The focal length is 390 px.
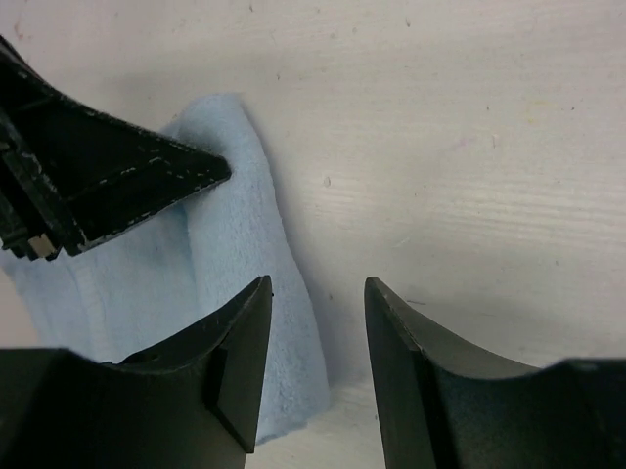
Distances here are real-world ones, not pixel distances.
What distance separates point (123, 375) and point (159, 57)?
0.298 m

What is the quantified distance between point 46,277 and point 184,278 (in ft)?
0.462

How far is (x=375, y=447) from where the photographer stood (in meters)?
0.206

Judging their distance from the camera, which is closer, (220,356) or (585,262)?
(220,356)

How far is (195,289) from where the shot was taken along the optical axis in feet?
0.795

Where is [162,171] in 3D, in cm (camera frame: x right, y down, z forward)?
(-7.9, -3.5, 19.1)

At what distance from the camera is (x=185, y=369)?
61 millimetres

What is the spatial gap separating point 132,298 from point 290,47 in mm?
198

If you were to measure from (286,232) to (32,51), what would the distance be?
314 mm

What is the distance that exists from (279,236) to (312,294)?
0.130 feet

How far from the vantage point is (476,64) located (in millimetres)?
192

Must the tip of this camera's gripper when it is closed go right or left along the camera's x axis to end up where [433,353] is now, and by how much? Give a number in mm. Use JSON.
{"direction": "right", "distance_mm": 24}

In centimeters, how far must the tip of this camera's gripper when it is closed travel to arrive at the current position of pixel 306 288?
6.2

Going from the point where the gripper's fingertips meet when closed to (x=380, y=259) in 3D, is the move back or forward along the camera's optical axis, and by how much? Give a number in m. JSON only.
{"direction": "forward", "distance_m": 0.060}

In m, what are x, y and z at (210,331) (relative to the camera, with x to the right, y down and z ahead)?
(-0.026, 0.022, 0.091)

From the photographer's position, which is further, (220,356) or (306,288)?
(306,288)

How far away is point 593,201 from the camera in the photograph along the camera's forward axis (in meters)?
0.170

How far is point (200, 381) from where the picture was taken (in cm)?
6.4

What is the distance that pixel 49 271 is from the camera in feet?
0.982

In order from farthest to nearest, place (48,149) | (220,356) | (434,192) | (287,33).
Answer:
(287,33)
(434,192)
(48,149)
(220,356)

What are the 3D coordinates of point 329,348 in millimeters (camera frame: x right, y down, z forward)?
(5, 61, 219)

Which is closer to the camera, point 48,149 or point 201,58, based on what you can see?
point 48,149

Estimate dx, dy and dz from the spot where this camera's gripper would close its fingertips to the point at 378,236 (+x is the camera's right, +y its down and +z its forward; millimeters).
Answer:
(32, -20, 60)

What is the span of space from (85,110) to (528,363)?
232mm

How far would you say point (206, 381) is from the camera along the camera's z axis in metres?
0.068

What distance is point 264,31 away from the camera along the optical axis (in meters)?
0.244

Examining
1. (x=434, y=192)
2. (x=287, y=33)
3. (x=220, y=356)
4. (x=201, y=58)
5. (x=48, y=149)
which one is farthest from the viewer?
(x=201, y=58)
